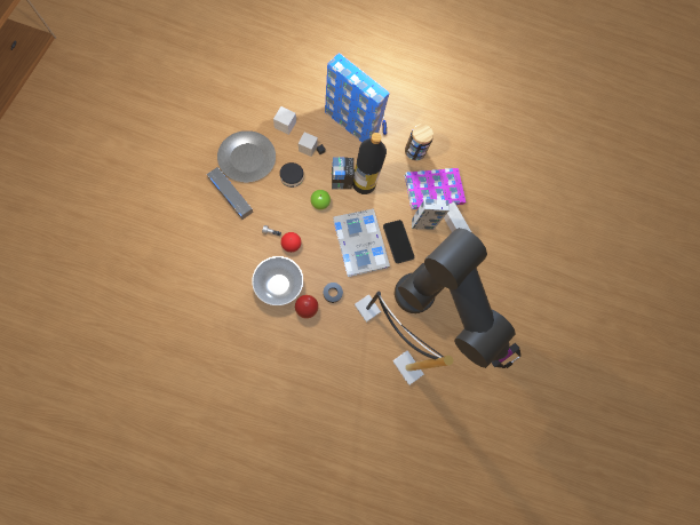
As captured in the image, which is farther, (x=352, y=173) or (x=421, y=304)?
(x=352, y=173)

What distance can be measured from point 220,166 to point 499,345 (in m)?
1.102

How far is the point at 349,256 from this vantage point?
1494mm

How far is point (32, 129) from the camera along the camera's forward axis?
1.537m

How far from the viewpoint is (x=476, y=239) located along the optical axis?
3.409 ft

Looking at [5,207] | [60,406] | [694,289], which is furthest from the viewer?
[694,289]

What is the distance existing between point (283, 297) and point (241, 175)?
469 millimetres

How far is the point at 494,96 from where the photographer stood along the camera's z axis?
1.755 metres

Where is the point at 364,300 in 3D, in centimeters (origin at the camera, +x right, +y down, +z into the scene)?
(4.9, 12.7, 146.1)

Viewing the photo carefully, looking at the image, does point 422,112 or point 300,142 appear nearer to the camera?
point 300,142

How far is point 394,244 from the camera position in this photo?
153.3cm

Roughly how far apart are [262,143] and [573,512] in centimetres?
160.8

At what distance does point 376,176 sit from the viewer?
4.825 ft

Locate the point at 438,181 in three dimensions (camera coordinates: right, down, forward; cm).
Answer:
(32.8, -30.0, 160.2)

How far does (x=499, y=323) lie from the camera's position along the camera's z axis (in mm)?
1084

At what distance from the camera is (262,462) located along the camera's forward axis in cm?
131.2

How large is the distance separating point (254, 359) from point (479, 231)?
35.82 inches
